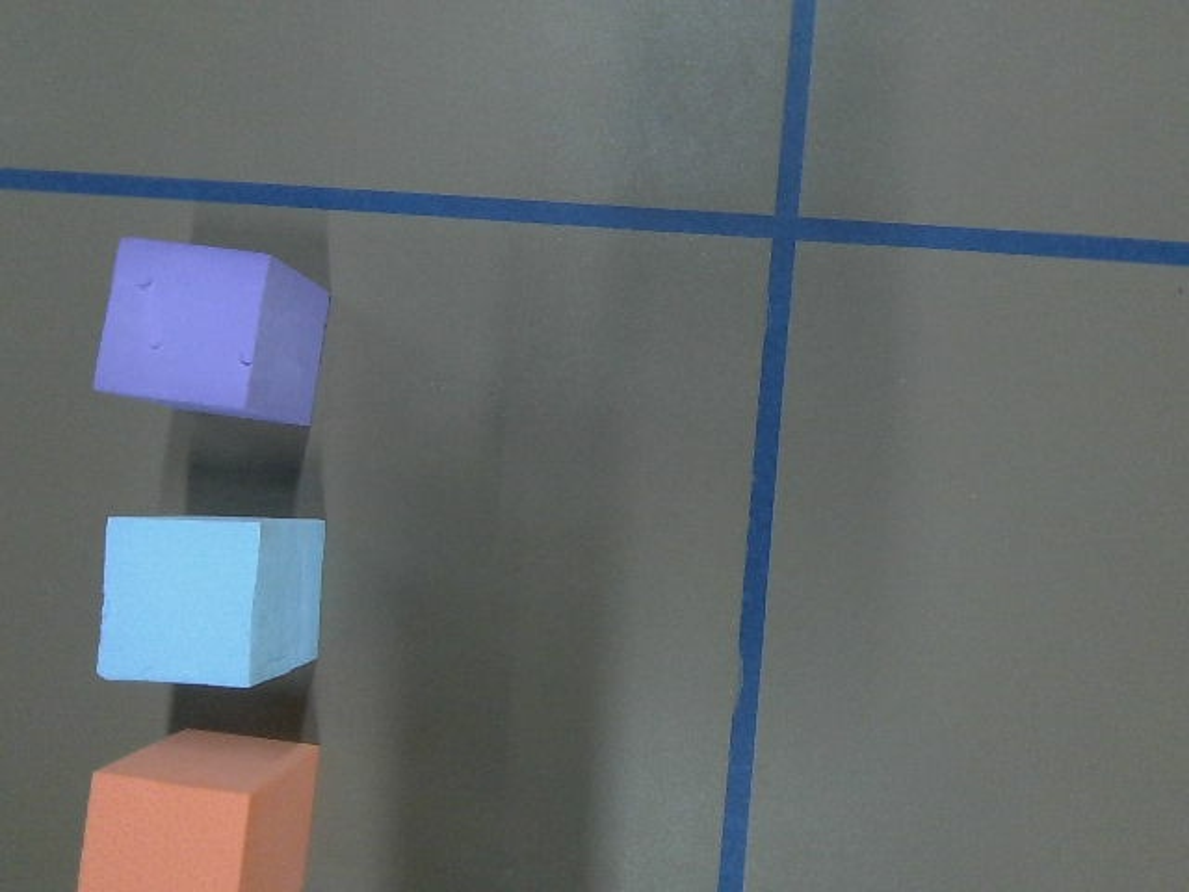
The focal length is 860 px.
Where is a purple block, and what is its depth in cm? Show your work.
Position in the image: (212, 329)
Endpoints: (201, 411), (225, 250)
Apparent size = sqrt((225 - 201)^2 + (411 - 250)^2) = 163 px
True size: about 6.2 cm
Depth = focal length * true size / apparent size = 860 * 6.2 / 163 = 32.7 cm
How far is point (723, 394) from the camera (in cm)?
36.9
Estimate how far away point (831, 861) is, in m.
0.351
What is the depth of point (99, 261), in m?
0.394
